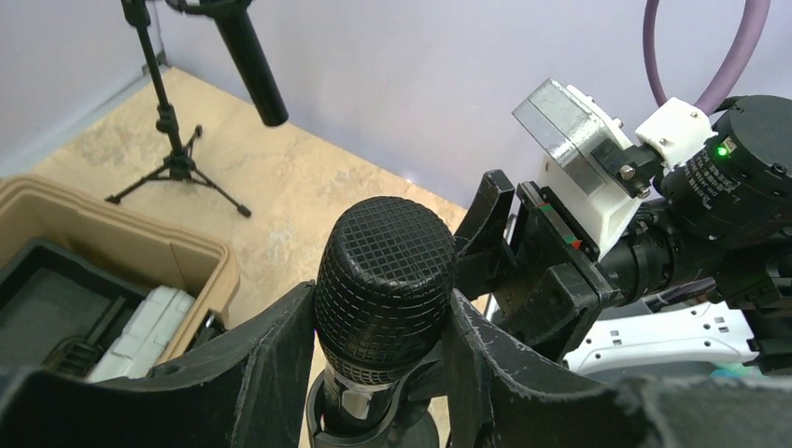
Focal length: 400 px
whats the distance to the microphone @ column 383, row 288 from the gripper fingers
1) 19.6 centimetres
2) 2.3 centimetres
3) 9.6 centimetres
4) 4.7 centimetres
4) 4.7 centimetres
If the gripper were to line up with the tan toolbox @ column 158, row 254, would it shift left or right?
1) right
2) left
2) left
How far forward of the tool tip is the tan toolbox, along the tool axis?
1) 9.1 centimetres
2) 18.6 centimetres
2) 18.6 centimetres
